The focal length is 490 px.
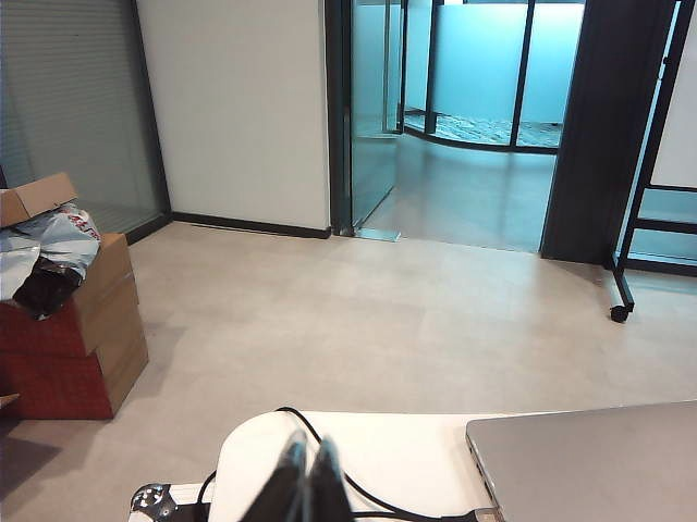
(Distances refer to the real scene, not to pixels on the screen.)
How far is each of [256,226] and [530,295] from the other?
147.8 cm

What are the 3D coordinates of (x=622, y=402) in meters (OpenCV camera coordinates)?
(0.782, 0.416, 1.470)

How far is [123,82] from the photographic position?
2.405 meters

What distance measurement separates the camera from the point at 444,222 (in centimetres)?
284.0

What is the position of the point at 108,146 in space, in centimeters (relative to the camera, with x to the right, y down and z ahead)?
(-119.1, -55.6, 237.4)

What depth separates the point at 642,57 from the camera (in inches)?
75.53

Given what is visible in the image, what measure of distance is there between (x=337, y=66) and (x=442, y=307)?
46.92 inches

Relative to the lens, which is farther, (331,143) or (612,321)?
(331,143)

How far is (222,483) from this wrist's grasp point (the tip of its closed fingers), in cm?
33.1

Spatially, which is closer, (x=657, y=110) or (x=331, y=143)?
(x=657, y=110)

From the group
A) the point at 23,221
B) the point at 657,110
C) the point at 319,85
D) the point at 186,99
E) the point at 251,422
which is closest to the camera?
the point at 251,422

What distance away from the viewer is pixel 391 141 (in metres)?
3.317

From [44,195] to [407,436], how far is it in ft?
3.747

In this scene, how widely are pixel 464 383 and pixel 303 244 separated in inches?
50.23

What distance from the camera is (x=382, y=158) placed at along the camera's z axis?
10.238 ft

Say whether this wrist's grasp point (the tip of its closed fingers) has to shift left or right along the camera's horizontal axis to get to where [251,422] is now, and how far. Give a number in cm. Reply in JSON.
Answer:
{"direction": "left", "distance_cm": 8.6}

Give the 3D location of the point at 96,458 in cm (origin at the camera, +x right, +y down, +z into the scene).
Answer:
(-67.2, 50.5, 127.8)

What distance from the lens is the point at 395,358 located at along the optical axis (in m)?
1.661

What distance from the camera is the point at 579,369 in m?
1.613

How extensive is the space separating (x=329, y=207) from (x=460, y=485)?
2263 millimetres

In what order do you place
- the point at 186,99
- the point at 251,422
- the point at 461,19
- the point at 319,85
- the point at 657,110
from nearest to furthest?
1. the point at 251,422
2. the point at 657,110
3. the point at 319,85
4. the point at 186,99
5. the point at 461,19

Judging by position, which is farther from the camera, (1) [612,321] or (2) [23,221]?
(1) [612,321]

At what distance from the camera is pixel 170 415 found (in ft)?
4.645

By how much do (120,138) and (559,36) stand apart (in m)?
2.666

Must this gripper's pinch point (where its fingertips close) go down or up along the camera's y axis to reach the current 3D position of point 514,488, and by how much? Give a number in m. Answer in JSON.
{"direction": "down", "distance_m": 0.125}

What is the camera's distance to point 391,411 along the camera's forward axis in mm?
1429

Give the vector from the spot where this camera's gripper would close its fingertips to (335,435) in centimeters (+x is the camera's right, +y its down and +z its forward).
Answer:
(-1.0, 11.1, 33.2)
